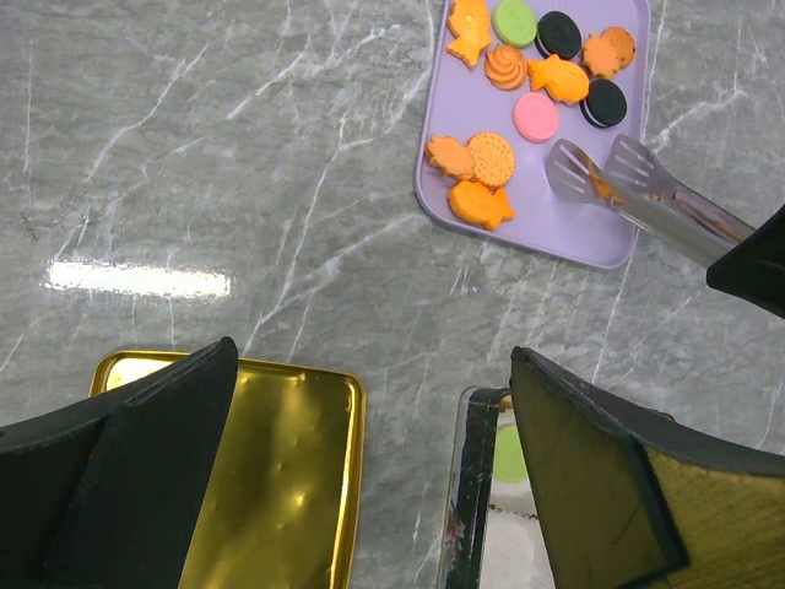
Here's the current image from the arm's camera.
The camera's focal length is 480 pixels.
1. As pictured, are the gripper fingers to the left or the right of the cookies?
left
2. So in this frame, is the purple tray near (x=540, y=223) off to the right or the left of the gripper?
right
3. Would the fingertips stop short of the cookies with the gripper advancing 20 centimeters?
yes
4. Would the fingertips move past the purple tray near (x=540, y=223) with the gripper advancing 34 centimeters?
yes
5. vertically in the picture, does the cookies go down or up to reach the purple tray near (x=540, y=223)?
down
